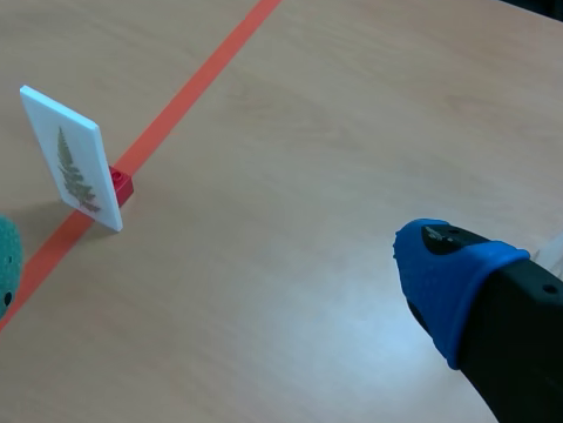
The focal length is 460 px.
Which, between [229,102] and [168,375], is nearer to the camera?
[168,375]

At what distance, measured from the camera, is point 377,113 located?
0.451 metres

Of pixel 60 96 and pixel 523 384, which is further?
pixel 60 96

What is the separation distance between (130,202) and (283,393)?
0.191m

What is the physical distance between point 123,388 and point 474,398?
242mm

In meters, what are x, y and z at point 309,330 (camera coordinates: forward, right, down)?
(0.334, 0.020, 0.087)

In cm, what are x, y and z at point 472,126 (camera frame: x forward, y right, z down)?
(45.6, 18.3, -8.2)

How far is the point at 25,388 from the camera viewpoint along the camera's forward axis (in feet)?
0.948

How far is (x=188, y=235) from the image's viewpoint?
361 mm

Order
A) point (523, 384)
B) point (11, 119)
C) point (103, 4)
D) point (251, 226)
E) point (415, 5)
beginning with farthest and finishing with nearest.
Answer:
point (415, 5) > point (103, 4) > point (11, 119) > point (251, 226) > point (523, 384)

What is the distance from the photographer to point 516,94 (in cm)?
48.5

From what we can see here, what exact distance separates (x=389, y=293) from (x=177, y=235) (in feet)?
0.561

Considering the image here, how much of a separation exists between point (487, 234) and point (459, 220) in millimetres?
25

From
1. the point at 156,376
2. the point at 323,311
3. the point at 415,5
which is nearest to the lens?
the point at 156,376

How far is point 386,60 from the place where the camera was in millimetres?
491

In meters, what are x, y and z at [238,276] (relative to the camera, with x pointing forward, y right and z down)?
(0.348, -0.033, 0.050)

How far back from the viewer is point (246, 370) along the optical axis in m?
0.313

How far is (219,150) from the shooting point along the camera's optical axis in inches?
16.02

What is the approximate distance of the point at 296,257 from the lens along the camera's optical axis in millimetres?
363

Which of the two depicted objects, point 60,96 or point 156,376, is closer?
point 156,376

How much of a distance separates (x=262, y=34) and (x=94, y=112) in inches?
7.70

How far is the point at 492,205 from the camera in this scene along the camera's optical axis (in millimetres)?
411

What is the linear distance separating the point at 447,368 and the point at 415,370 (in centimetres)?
2.3
